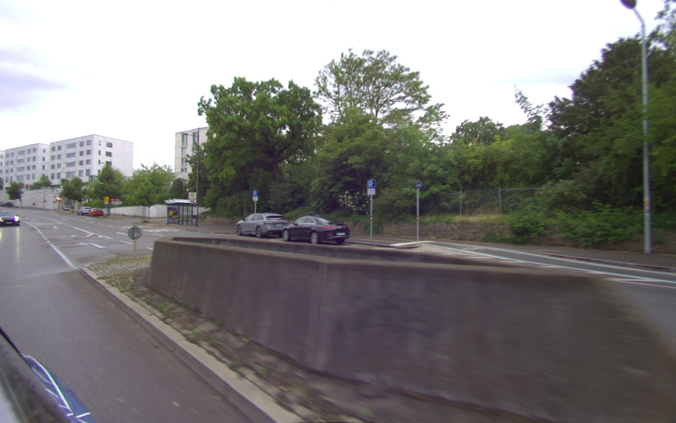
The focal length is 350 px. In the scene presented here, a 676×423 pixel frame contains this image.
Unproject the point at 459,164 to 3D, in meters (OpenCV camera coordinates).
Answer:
(7.88, -2.80, 21.86)

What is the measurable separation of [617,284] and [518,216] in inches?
406

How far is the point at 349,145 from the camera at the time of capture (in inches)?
962

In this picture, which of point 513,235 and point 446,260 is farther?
point 513,235

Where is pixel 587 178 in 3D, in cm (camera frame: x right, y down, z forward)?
(1143, -139, 1573)

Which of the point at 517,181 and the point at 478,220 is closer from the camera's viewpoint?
the point at 478,220

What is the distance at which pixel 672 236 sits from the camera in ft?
39.7

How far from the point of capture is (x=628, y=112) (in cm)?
1343

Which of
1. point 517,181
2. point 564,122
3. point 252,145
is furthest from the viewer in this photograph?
point 252,145

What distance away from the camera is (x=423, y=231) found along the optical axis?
2020 cm

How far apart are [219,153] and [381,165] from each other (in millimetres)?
19410

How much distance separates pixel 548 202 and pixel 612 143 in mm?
3209

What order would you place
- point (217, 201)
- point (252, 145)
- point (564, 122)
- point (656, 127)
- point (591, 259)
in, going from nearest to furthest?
point (591, 259) → point (656, 127) → point (564, 122) → point (252, 145) → point (217, 201)

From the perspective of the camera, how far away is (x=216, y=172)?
43245mm

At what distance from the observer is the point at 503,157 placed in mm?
19484

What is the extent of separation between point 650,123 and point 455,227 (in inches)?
345

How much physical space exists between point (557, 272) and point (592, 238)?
20.5ft

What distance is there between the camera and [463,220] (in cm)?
1829

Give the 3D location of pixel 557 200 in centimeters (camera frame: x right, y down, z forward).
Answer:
(1012, -42, 1580)

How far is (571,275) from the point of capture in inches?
349

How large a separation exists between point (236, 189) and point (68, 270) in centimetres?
3309

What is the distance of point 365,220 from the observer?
25.2 metres

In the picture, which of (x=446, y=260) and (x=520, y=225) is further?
(x=520, y=225)
